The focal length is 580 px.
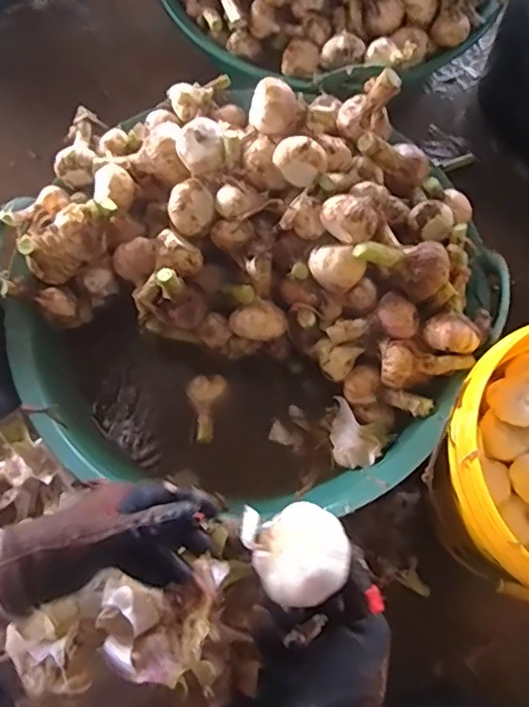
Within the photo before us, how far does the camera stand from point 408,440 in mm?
616

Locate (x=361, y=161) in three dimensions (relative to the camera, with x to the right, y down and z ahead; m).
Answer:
(0.109, -0.216, 0.653)

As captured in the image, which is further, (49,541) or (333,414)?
(333,414)

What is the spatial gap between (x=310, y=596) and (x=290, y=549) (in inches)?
1.23

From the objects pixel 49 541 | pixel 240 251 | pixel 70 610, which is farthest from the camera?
pixel 240 251

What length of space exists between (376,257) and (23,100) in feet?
2.430

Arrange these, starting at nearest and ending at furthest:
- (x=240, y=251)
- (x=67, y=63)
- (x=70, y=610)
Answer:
(x=70, y=610), (x=240, y=251), (x=67, y=63)

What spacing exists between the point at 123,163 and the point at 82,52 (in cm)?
50.0

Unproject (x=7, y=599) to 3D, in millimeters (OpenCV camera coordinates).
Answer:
(-158, 152, 369)

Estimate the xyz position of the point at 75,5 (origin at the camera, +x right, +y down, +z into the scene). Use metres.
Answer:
(-0.331, -0.613, 1.041)

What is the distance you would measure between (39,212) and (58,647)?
447 millimetres

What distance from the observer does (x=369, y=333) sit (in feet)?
2.055

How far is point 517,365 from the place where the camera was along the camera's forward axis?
0.586 m

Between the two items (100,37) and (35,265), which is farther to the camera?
(100,37)

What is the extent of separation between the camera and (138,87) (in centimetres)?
103.3

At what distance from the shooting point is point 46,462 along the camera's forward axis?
0.716 meters

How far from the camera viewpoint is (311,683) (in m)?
0.385

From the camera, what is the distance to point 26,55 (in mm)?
1030

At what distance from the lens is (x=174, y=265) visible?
612 mm

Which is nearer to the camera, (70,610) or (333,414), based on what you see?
(70,610)

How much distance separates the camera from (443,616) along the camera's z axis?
28.32 inches

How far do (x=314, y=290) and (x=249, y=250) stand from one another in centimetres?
8.2

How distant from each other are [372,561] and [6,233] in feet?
1.850
